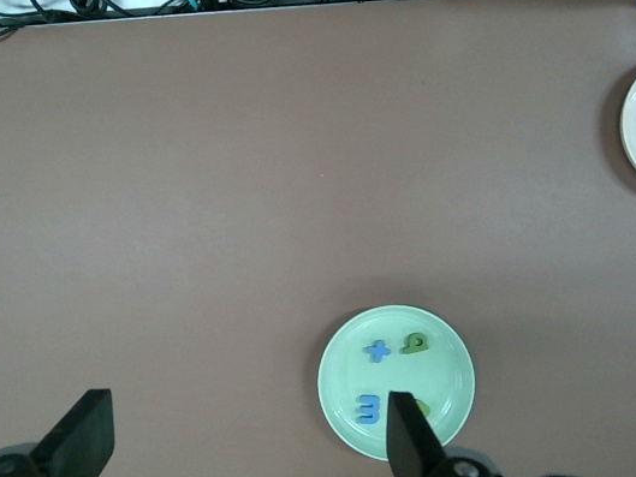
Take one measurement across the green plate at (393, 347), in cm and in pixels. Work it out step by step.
Physical size ≈ 20.1 cm
Edges: (319, 400), (470, 360)
Size in the image = √((470 - 319)² + (400 - 360)²) = 156 px
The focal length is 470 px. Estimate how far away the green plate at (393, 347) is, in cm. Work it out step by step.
Depth = focal length · physical size / size in the image = 470 · 20.1 / 156 = 60.6 cm
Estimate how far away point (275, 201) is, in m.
0.637
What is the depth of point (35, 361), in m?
0.633
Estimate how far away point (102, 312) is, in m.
0.634
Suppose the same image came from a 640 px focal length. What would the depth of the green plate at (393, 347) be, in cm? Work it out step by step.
Depth = focal length · physical size / size in the image = 640 · 20.1 / 156 = 82.5 cm
